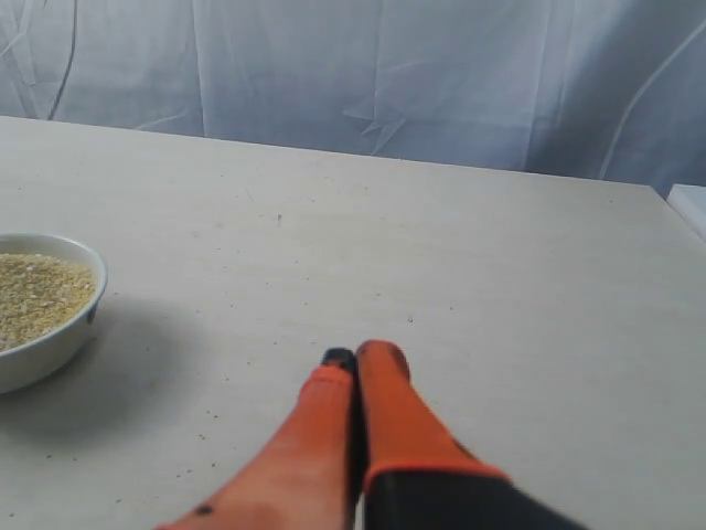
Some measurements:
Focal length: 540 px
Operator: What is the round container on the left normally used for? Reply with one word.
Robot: Serving
Operator: how far between the bowl at pixel x=46, y=309 and the spot at pixel x=259, y=417
Tell me briefly.
Robot: That's roughly 15 cm.
Operator: Please verify whether the lens is less than 70 cm from the bowl at pixel x=46, y=309. Return a boolean.
Robot: true
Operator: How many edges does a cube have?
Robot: A cube has 12 edges.
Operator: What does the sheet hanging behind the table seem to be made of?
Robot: It seems to be made of thin, wrinkled plastic or fabric.
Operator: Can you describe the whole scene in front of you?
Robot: Your orange and black gripper points out over a pale tabletop dotted with small dark specks. A white bowl filled with yellowish, grainy bits sits at the left edge. Behind the table hangs a wrinkled, bluish-grey sheet.
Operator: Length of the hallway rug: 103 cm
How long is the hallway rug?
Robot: The hallway rug is 103 cm long.
